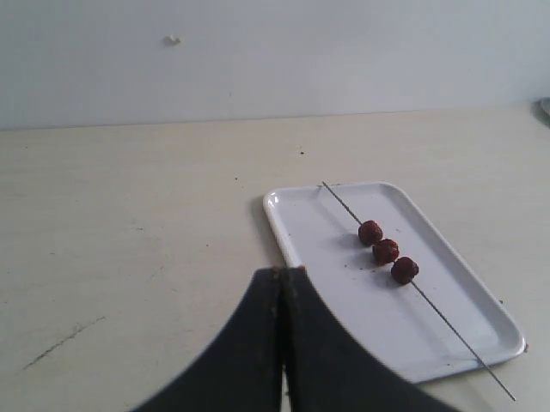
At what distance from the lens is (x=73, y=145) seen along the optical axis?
1.867ft

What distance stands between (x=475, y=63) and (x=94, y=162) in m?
0.696

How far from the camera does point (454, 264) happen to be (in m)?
0.470

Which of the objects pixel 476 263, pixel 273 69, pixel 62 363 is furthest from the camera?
pixel 273 69

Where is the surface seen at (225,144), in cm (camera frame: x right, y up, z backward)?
(-7.1, 6.2, -62.4)

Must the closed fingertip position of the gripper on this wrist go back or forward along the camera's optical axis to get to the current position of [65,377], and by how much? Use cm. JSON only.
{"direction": "forward", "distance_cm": 19.8}

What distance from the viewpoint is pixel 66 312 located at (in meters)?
0.361

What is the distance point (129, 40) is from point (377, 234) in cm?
40.4

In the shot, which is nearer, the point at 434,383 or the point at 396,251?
the point at 434,383

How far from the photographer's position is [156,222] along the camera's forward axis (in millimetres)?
466

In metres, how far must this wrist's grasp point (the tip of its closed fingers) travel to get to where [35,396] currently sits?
0.277

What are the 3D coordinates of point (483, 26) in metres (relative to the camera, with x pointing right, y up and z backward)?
(0.372, 0.285, -0.757)

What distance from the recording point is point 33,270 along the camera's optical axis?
39.3 centimetres

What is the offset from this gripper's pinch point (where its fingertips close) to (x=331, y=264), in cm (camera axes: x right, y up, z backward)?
(5.9, -5.1, -32.7)

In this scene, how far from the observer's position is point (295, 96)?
0.708 meters

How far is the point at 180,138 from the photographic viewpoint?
2.039 ft

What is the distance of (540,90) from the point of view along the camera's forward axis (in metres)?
0.927

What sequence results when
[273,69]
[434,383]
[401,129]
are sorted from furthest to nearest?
[401,129], [273,69], [434,383]

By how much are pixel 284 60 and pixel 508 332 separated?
0.468 meters

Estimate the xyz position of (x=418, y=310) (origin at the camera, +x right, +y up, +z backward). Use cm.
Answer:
(14.0, -12.0, -41.3)

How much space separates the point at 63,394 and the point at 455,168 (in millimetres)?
583

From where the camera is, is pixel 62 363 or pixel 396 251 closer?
pixel 62 363

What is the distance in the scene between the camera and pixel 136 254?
0.425m

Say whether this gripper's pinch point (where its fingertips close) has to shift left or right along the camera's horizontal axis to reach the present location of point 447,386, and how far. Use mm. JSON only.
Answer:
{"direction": "right", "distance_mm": 142}

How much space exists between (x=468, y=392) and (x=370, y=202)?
24.9cm

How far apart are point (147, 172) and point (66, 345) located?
0.818ft
